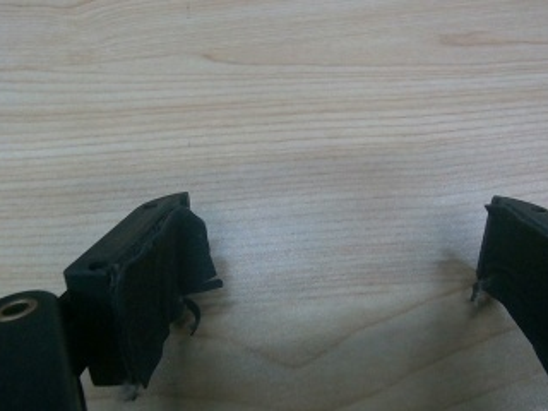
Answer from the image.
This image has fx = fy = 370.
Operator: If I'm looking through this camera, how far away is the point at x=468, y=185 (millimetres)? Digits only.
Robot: 111
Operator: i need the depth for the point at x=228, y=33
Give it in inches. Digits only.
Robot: 5.8
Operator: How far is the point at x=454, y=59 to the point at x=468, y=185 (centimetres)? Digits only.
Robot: 5.6
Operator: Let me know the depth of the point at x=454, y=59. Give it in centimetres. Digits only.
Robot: 13.5
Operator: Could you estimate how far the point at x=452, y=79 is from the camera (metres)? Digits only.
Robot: 0.131
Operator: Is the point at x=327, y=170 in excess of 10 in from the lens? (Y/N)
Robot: N
